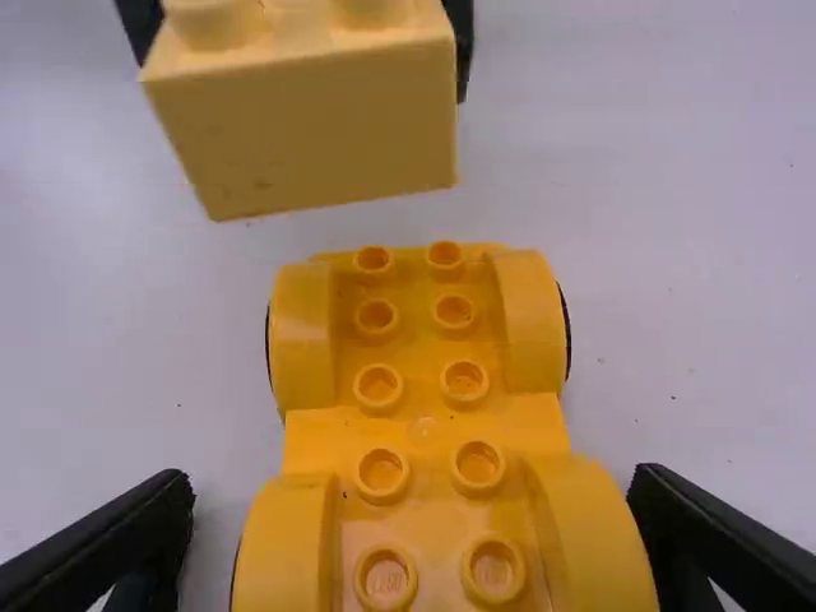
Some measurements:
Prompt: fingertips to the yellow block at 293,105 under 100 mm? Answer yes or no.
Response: Yes

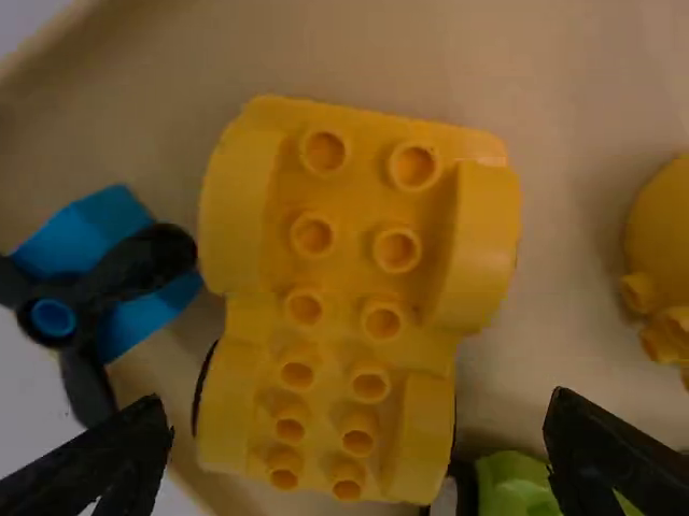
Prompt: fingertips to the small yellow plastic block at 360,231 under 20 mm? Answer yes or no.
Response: No

